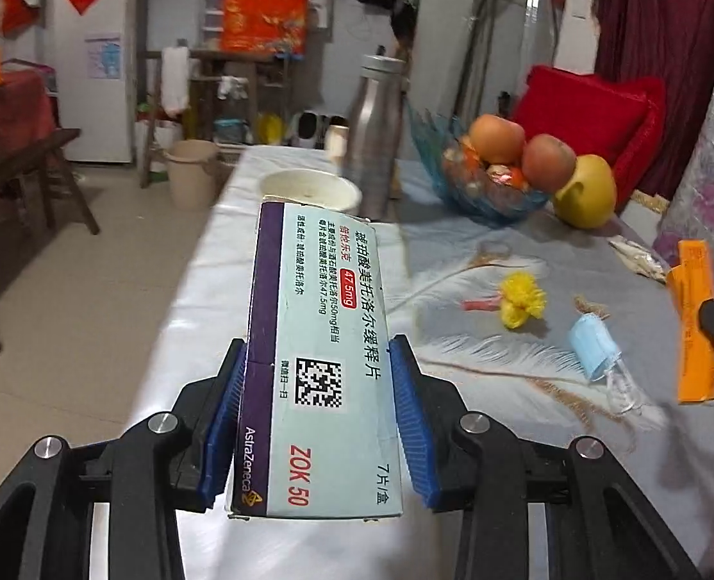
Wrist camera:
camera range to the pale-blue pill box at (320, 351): 0.111 m.
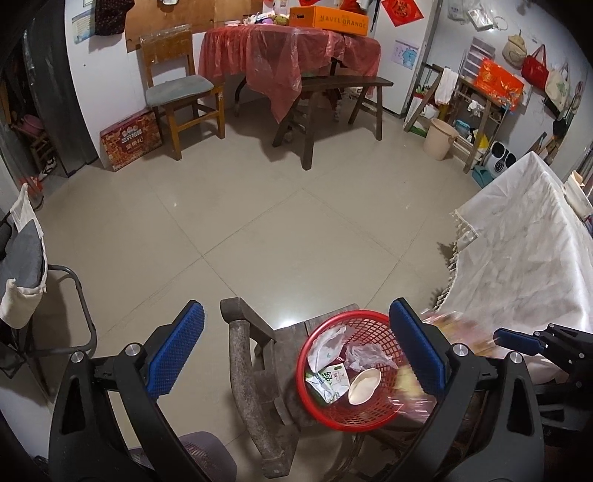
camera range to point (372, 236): 1.022 m.
